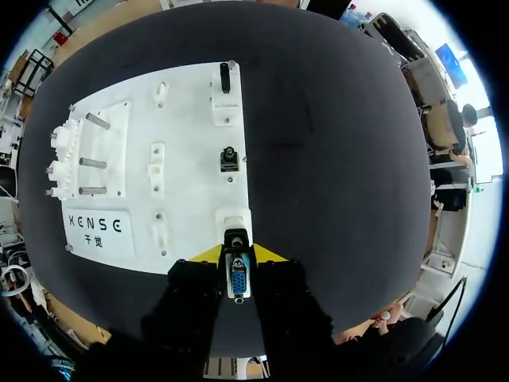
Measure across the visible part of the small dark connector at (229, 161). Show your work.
Physical size: about 2.3 cm
Opposite edges: (229, 146), (229, 171)
Apparent size = 171 - 146 = 25 px
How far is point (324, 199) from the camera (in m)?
0.187
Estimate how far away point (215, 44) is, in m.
0.177
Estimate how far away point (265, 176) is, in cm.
18.0
